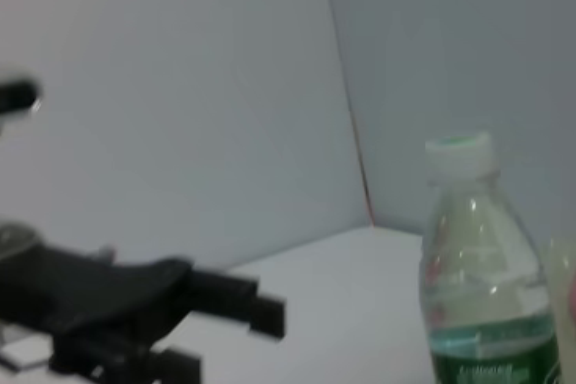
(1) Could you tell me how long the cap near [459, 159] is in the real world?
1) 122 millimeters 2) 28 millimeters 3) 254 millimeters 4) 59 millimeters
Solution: 2) 28 millimeters
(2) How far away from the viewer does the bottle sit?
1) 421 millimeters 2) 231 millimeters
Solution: 1) 421 millimeters
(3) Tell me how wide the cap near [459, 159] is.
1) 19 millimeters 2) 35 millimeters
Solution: 1) 19 millimeters
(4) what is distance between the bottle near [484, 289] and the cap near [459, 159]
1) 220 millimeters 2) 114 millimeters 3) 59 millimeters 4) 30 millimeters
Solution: 3) 59 millimeters
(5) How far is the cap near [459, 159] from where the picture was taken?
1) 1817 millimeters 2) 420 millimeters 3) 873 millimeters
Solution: 2) 420 millimeters
